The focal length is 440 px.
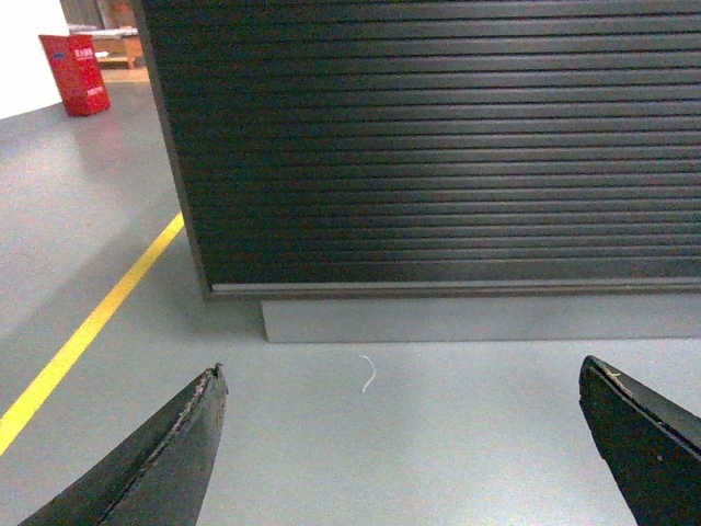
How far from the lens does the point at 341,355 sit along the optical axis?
3.019 feet

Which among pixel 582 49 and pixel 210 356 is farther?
pixel 210 356

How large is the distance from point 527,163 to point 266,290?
0.515 meters

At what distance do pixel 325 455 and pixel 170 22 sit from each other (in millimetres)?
706

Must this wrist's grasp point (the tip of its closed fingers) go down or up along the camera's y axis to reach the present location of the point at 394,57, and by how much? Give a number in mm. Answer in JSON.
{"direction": "up", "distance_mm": 340}

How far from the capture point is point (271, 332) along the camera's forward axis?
37.76 inches

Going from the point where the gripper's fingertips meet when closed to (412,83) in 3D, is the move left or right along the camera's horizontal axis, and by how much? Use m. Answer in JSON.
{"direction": "right", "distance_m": 0.069}

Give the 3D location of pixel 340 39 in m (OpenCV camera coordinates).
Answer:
(-0.031, -0.338, 0.638)

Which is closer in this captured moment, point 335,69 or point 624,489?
point 624,489

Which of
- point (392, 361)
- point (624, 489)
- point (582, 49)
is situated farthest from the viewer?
point (392, 361)

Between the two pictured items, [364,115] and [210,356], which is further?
[210,356]

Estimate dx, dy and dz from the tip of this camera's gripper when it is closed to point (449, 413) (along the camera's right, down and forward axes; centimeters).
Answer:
(15.0, 23.4, 69.0)

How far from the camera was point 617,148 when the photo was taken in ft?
2.323

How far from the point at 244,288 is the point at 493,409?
0.517 meters

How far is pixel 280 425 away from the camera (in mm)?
774

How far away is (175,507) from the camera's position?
0.079 meters

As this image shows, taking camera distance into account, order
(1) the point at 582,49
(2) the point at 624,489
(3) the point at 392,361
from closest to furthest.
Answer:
(2) the point at 624,489 → (1) the point at 582,49 → (3) the point at 392,361

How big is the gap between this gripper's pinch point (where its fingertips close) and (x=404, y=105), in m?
0.649

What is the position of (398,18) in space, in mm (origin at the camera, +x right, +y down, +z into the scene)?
(52, -362, 624)

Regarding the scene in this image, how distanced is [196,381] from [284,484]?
67.1cm

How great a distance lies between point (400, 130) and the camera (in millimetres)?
702

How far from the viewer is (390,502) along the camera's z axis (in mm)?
656

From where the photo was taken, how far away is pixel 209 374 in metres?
0.095

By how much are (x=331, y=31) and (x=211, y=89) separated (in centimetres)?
20.3

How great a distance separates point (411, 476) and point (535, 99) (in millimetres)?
619

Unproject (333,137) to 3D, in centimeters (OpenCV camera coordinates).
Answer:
(-4.5, -21.6, 70.9)

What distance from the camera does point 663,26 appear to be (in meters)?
0.621
